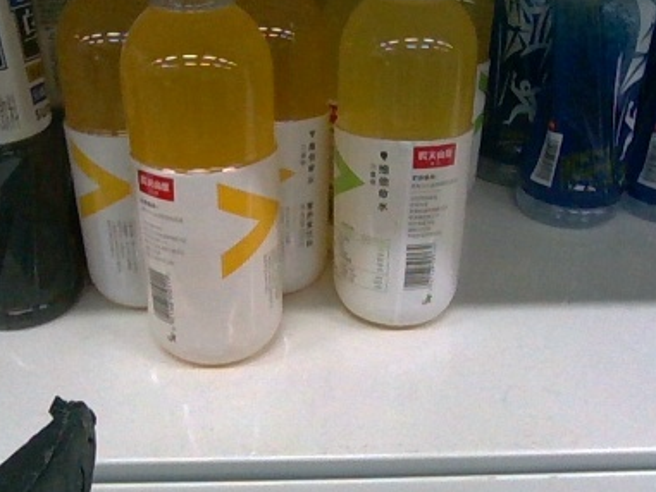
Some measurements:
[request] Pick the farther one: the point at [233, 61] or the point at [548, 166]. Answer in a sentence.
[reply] The point at [548, 166] sits farther back.
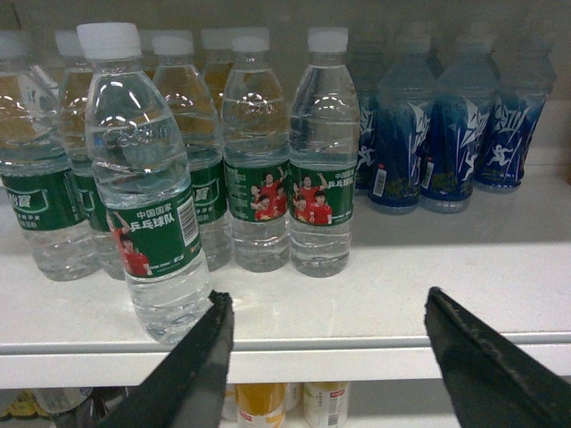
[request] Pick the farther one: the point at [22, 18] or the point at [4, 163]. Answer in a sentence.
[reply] The point at [22, 18] sits farther back.
